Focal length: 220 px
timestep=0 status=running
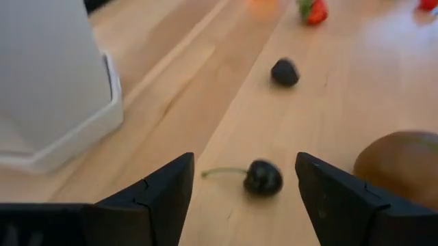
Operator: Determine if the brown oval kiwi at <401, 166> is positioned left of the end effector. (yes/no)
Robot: no
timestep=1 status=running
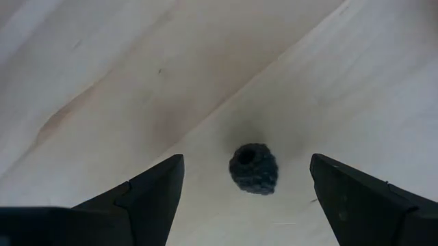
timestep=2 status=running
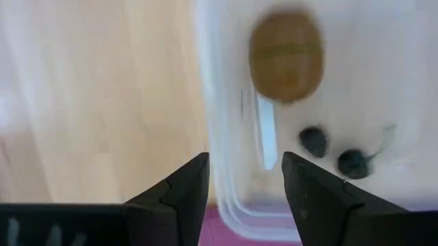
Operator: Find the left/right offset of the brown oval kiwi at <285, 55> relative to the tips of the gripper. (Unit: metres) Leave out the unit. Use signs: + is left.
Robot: -0.03
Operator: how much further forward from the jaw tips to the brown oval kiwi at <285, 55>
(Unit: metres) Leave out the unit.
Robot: 0.05
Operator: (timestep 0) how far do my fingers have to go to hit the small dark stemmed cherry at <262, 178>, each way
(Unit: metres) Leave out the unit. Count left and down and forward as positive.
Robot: [-0.02, 0.03, 0.03]
